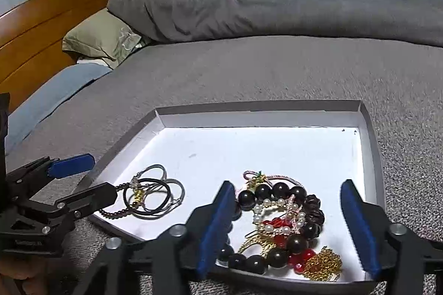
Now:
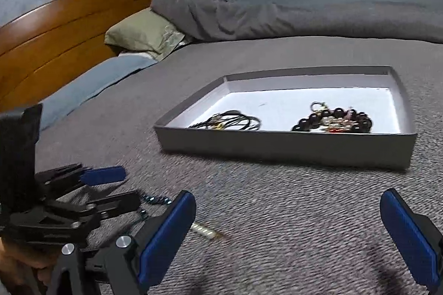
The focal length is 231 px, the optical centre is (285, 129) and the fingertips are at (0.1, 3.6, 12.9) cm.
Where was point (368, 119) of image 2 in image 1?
[319, 213]
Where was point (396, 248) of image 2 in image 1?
out of view
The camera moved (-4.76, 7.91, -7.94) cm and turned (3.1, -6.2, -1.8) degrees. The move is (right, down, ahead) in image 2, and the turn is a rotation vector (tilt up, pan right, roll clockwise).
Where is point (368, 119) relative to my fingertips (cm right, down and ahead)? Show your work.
Same point in image 1: (319, 213)
Lens distortion: small
Corrected for the turn = (319, 213) rotated by (-3.1, 6.2, 1.8) degrees = (343, 231)
Parallax in y = 231 − 119 = 112 px
Pixels from centre = 231 − 129 = 102 px
Depth = (focal length × move down − pixels from centre × move ahead) / parallax = (231 × 7.91 − 102 × (-7.94)) / 112 = (1827.21 − (-809.88)) / 112 = 2637.09 / 112 = 23.5 cm
Right of the camera ≈ 8.9 cm
Down from the camera ≈ -1.1 cm
From the fingertips = (right, down, depth) − fingertips = (8.9, -1.1, 23.5) − (0.1, 3.6, 12.9) = (8.8, -4.7, 10.6) cm
Between the fingers? no
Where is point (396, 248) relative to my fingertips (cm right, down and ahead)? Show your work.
Same point in image 1: out of view, so can't triangulate
Depth ≈ 12.0 cm
Right of the camera ≈ 7.0 cm
Down from the camera ≈ 7.6 cm
From the fingertips = (right, down, depth) − fingertips = (7.0, 7.6, 12.0) − (0.1, 3.6, 12.9) = (6.9, 4.0, -0.9) cm
Between the fingers? no
